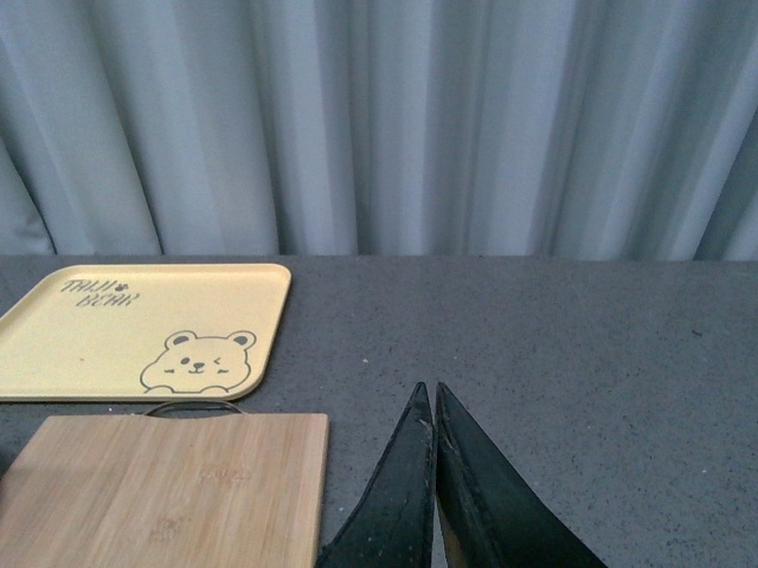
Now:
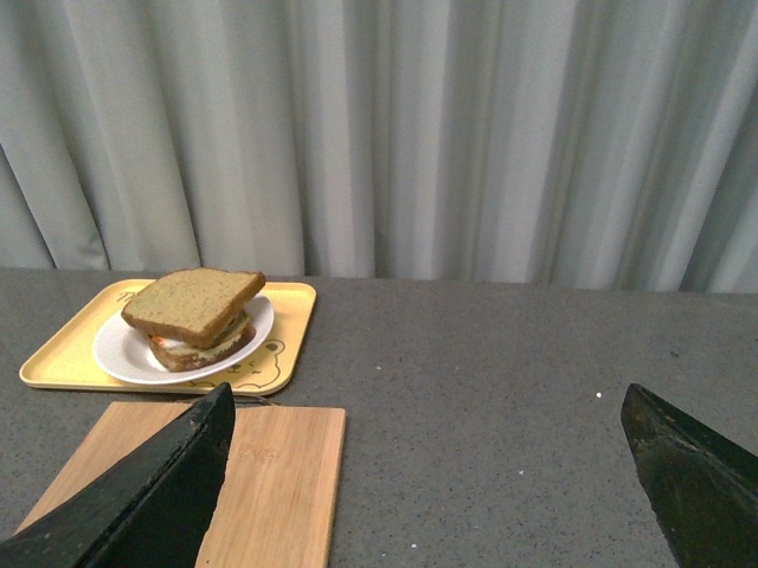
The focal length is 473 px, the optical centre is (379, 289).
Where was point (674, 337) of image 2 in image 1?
[694, 313]
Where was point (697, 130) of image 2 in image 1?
[721, 76]
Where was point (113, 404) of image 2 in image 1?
[49, 418]
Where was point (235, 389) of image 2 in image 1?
[197, 395]
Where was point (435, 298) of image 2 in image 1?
[426, 276]
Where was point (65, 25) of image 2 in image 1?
out of view
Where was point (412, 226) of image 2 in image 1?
[398, 195]
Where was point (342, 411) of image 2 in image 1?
[324, 416]
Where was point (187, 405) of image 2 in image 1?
[139, 418]
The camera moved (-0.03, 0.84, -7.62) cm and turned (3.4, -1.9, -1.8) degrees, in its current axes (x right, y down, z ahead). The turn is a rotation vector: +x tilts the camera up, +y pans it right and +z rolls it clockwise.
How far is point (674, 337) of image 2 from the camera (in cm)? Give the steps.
Same point in image 1: (694, 313)
Lens distortion: small
Corrected for the turn = (694, 313) rotated by (-3.4, 1.9, 1.8) degrees = (718, 353)
Disparity in x = 718 - 674 = 44 px
Pixels from centre = 718 - 379 = 339 px
Depth = (focal length * move right - pixels from centre * move ahead) / disparity = (473 * (-0.03) - 339 * (-7.62)) / 44 = (-14.19 - (-2583.18)) / 44 = 2568.99 / 44 = 58.4 cm
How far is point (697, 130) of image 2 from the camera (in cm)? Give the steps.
Same point in image 1: (721, 76)
Lens distortion: small
Corrected for the turn = (721, 76) rotated by (-3.4, 1.9, 1.8) degrees = (743, 115)
Disparity in x = 743 - 697 = 46 px
Pixels from centre = 743 - 379 = 364 px
Depth = (focal length * move right - pixels from centre * move ahead) / disparity = (473 * (-0.03) - 364 * (-7.62)) / 46 = (-14.19 - (-2773.68)) / 46 = 2759.49 / 46 = 60.0 cm
